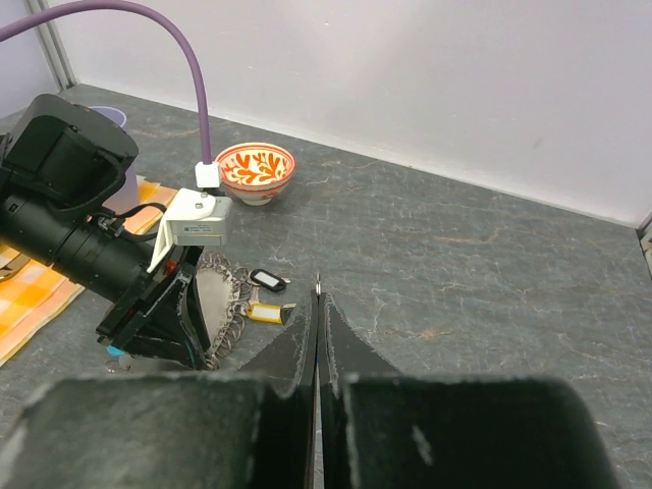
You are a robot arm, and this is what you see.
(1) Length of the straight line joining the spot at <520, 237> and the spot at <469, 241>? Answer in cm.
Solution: 8.2 cm
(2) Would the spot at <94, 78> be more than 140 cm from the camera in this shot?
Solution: nope
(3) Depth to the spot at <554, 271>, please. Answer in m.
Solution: 0.537 m
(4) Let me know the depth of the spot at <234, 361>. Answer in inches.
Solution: 16.1 in
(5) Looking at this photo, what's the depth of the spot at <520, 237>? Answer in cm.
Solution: 58.1 cm
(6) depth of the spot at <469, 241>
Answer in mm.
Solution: 568 mm
